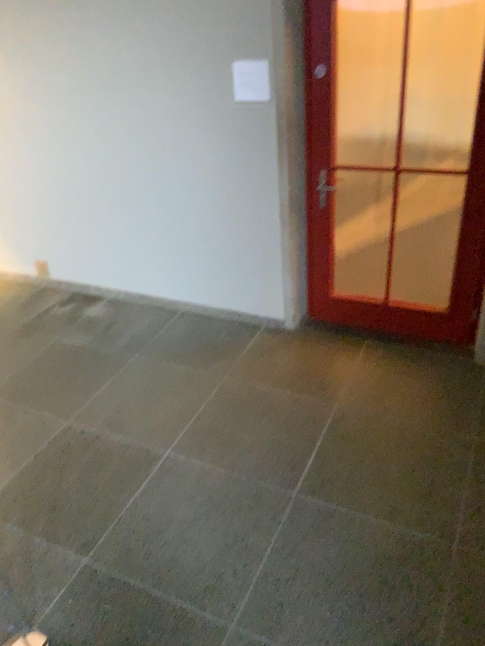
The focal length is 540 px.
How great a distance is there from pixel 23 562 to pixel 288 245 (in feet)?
7.39

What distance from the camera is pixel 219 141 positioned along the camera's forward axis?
10.8ft

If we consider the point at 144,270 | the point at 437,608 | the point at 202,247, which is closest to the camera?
the point at 437,608

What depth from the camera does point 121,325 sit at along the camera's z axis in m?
3.99

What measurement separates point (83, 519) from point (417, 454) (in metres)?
1.66

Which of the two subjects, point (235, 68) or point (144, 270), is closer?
point (235, 68)

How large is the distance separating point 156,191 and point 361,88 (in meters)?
1.50

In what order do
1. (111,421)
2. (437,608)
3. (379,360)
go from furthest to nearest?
1. (379,360)
2. (111,421)
3. (437,608)

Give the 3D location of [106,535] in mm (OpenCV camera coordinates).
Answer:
(-616, 997, 2451)

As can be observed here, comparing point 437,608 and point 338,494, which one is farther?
point 338,494

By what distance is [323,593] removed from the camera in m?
2.13

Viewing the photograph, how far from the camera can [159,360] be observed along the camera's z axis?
11.7 ft

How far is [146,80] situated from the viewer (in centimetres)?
331

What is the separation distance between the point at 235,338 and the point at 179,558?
1666 millimetres

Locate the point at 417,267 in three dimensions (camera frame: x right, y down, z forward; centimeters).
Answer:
(110, -30, 338)

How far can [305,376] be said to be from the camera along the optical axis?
3309 mm

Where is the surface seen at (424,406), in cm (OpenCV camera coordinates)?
(102, 50, 299)

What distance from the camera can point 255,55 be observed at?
2.94 m

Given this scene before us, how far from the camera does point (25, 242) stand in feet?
15.0

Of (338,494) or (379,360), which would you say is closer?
(338,494)

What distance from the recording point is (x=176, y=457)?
283 centimetres

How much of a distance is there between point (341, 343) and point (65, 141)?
240 centimetres

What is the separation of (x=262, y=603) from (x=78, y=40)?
3305 millimetres
